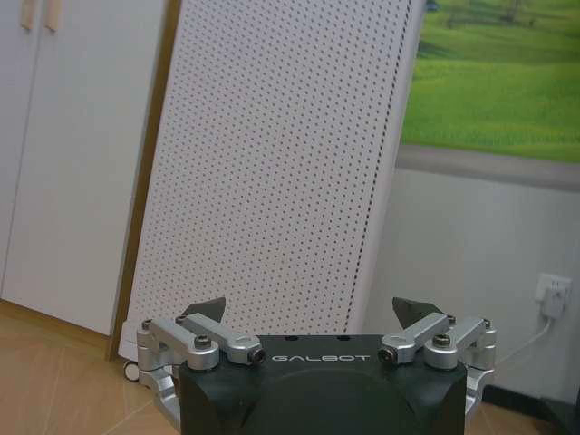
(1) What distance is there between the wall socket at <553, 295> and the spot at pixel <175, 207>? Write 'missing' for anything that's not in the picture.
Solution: Around 108.7 centimeters.
